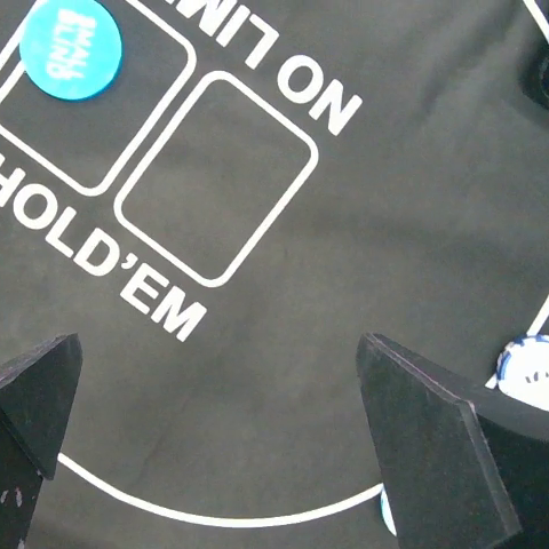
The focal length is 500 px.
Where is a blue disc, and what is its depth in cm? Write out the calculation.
Pixel: (72, 37)
Edge pixels: (20, 50), (121, 50)
Span in pixels = 121 - 20 = 101 px
True span ≈ 5.1 cm
Depth = focal length × true span / span in pixels = 500 × 5.1 / 101 = 25.2 cm
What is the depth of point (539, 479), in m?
0.06
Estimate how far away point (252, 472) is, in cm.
27.6
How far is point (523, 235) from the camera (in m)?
0.26
